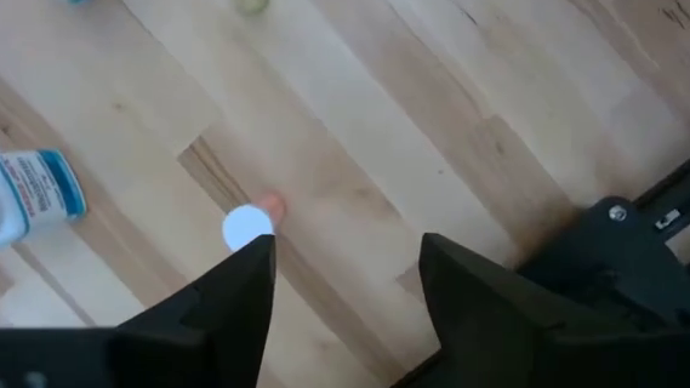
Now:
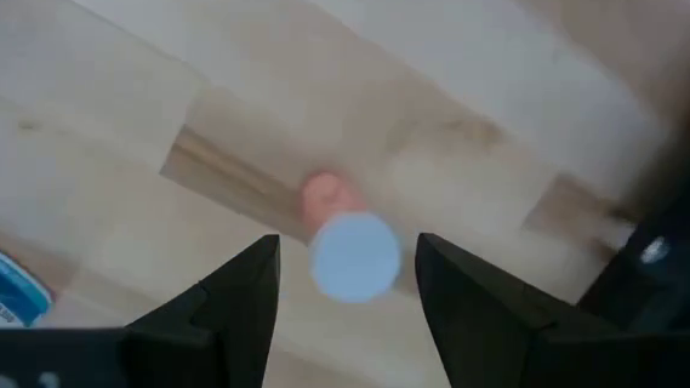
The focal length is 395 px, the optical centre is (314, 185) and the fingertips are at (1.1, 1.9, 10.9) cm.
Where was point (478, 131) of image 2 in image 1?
[379, 204]
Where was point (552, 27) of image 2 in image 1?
[438, 150]
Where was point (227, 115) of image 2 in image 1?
[226, 139]
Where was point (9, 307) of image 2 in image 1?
[64, 200]
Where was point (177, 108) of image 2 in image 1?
[199, 123]
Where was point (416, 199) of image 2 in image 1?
[326, 233]
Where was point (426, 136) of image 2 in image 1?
[341, 194]
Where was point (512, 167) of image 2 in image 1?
[396, 236]
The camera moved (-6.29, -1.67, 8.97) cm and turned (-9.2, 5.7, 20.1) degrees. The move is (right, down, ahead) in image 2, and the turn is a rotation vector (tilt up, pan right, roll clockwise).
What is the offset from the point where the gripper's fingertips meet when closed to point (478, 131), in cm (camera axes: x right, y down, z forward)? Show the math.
Match in image 1: (379, 204)
Lens distortion: small
Corrected for the turn = (379, 204) rotated by (9.2, -5.7, -20.1) degrees = (332, 125)
Disparity in x = 332 − 478 = -146 px
Pixels from centre = 332 − 314 = 18 px
Depth = (focal length × move right − pixels from centre × move ahead) / disparity = (395 × (-6.29) − 18 × 8.97) / (-146) = (-2484.55 − 161.46) / (-146) = -2646.01 / (-146) = 18.1 cm
Right of the camera = (x − centre x) × depth / focal length = (478 − 314) × 18.1 / 395 = 7.5 cm
Down from the camera = (y − centre y) × depth / focal length = (131 − 185) × 18.1 / 395 = -2.5 cm
Offset = (right, down, depth) − fingertips = (7.5, -2.5, 18.1) − (1.1, 1.9, 10.9) = (6.4, -4.4, 7.2) cm
Would the fingertips close on that exact spot? no
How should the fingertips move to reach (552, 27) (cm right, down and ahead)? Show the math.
Match in image 1: (438, 150)
Lens distortion: small
Corrected for the turn = (438, 150) rotated by (9.2, -5.7, -20.1) degrees = (370, 53)
Disparity in x = 370 − 552 = -182 px
Pixels from centre = 370 − 314 = 56 px
Depth = (focal length × move right − pixels from centre × move ahead) / disparity = (395 × (-6.29) − 56 × 8.97) / (-182) = (-2484.55 − 502.32) / (-182) = -2986.87 / (-182) = 16.4 cm
Right of the camera ≈ 10.0 cm
Down from the camera ≈ -6.7 cm
Offset = (right, down, depth) − fingertips = (10.0, -6.7, 16.4) − (1.1, 1.9, 10.9) = (8.9, -8.6, 5.5) cm
Would the fingertips close on that exact spot? no
